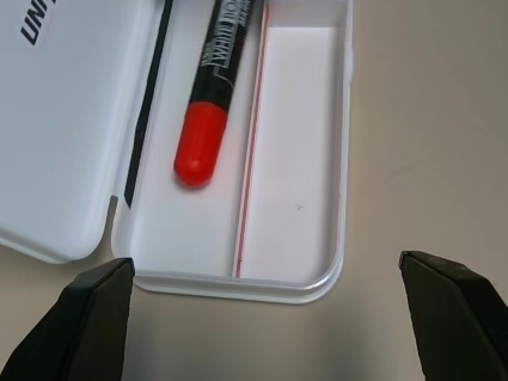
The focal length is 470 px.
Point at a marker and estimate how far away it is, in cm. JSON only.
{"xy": [204, 123], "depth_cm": 18.7}
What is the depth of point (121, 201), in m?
0.18
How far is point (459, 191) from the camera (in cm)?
18.3
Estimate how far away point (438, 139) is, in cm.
19.2
